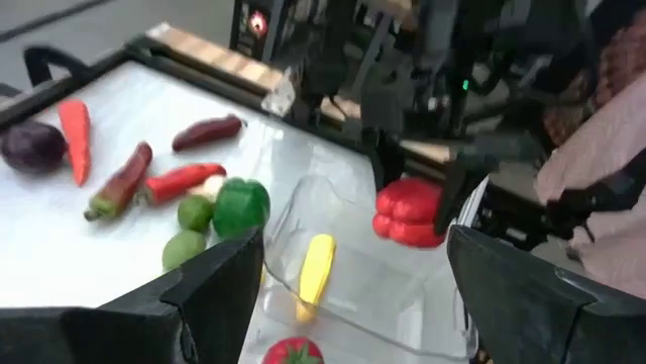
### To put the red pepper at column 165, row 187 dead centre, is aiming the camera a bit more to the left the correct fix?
Yes.

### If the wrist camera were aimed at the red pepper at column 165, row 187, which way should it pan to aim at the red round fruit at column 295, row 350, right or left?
Right.

